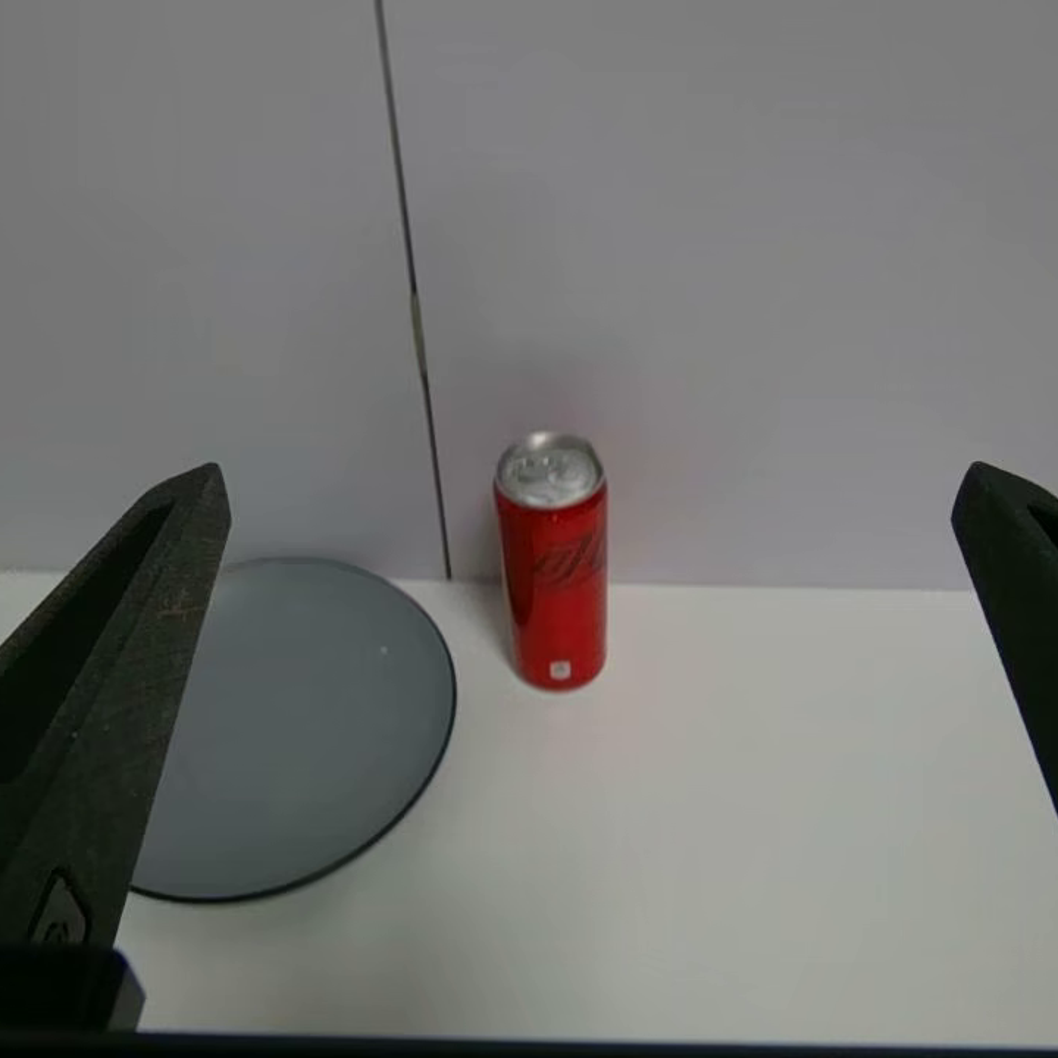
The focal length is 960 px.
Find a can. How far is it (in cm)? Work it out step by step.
Location: (553, 562)
Edge pixels: (501, 562), (607, 562)
Apparent size = 607 − 501 = 106 px
Real size ≈ 5.5 cm
Depth = focal length × real size / apparent size = 960 × 5.5 / 106 = 49.8 cm
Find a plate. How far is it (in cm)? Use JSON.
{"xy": [306, 720], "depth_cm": 55.1}
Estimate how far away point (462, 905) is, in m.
0.468
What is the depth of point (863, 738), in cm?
53.2
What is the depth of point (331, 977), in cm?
44.5
